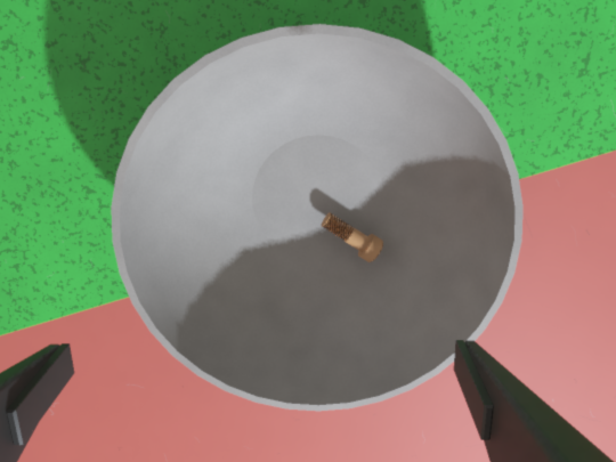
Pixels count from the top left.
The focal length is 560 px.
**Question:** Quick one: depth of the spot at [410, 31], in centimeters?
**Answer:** Seen from the camera, the spot at [410, 31] lies at a depth of 23.8cm.

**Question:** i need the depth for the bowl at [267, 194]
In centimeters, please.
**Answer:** Seen from the camera, the bowl at [267, 194] lies at a depth of 26.0cm.

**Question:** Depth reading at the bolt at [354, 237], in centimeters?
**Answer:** The camera is separated from the bolt at [354, 237] by 25.5cm.

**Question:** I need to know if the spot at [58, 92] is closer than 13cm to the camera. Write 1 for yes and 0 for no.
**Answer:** 0

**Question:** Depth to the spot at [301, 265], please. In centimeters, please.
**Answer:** The picture puts the spot at [301, 265] at a depth of 27.2cm.

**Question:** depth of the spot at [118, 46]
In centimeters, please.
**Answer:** The distance from the camera to the spot at [118, 46] is 24.2cm.

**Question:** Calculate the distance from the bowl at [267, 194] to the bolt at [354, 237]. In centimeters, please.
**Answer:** The direct distance between the bowl at [267, 194] and the bolt at [354, 237] works out to 4.5cm.

